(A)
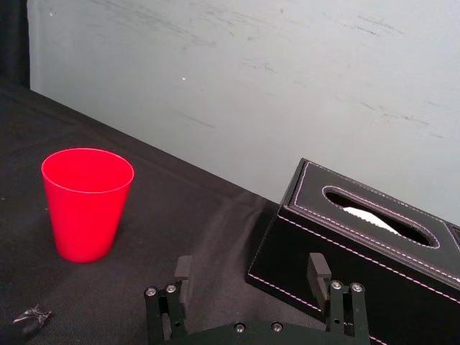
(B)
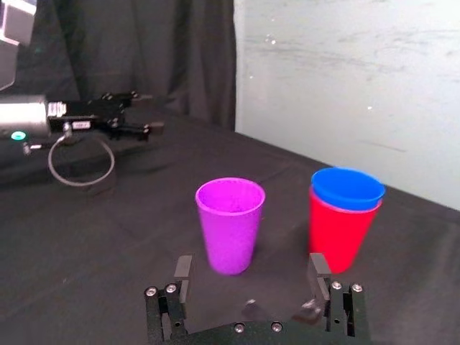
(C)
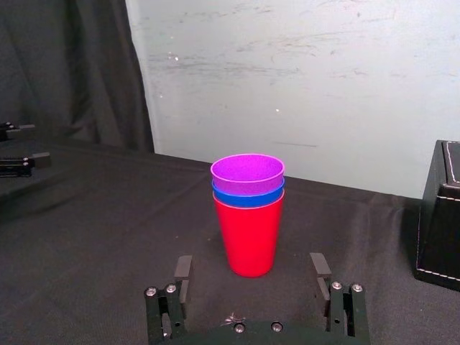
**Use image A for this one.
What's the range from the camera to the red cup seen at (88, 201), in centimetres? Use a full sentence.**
The distance from the camera to the red cup seen at (88, 201) is 19.5 centimetres.

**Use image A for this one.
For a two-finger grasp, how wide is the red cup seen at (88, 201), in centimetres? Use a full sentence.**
A grasp on the red cup seen at (88, 201) requires a jaw opening of about 5.6 centimetres.

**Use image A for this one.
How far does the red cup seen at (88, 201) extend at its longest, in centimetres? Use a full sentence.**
In real life, the red cup seen at (88, 201) is about 9.4 centimetres long.

